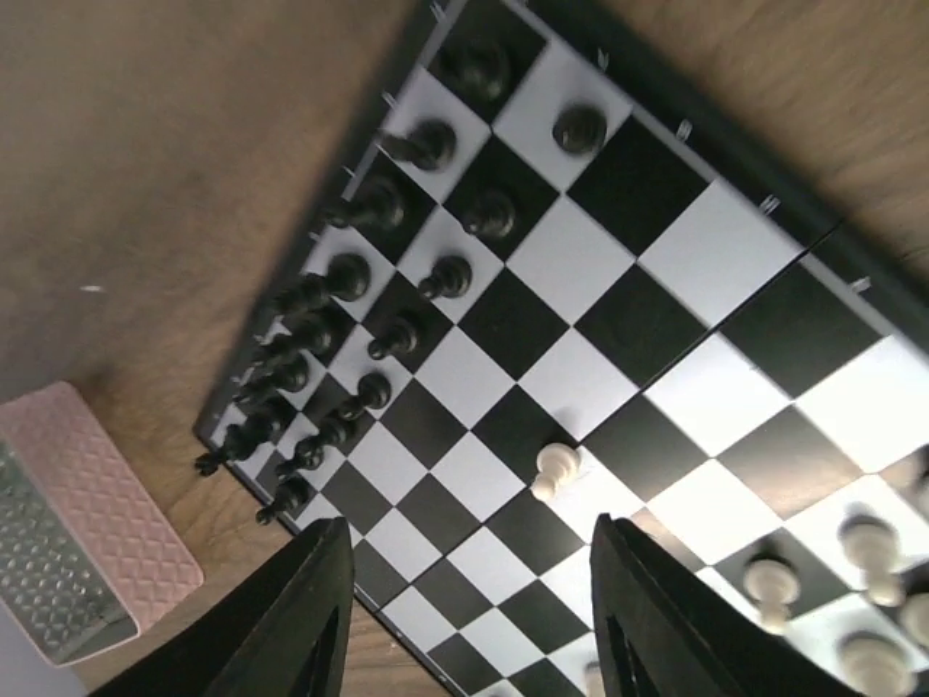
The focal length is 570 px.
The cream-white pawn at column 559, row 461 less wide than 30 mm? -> yes
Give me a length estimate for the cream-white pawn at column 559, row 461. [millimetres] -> 21
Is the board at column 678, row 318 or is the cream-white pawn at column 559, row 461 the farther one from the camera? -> cream-white pawn
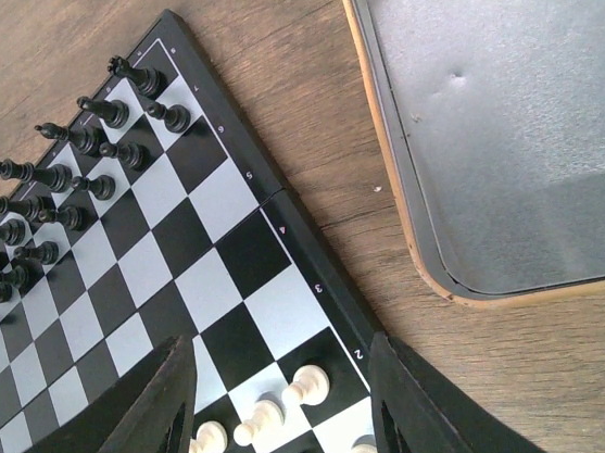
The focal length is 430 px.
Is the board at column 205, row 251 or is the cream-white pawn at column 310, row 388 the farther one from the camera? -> board
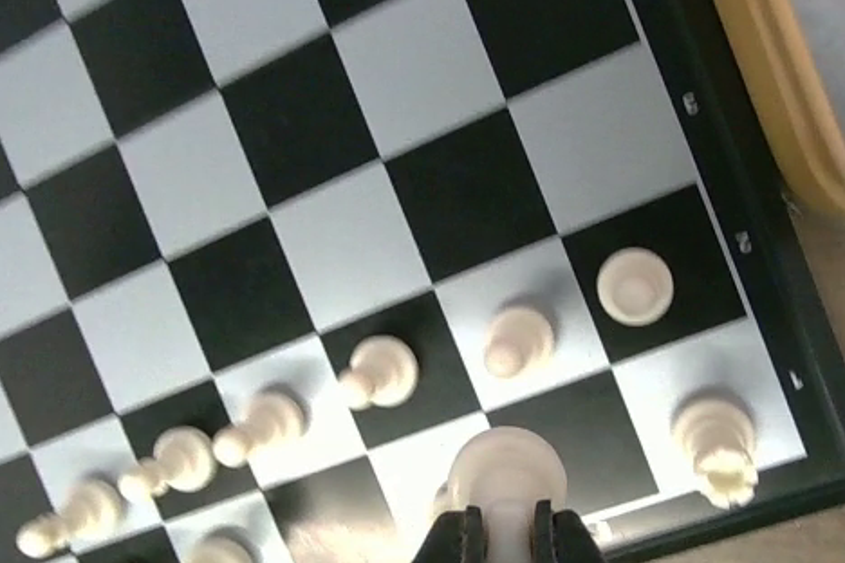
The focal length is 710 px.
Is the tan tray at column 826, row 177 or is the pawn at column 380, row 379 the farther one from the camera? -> pawn
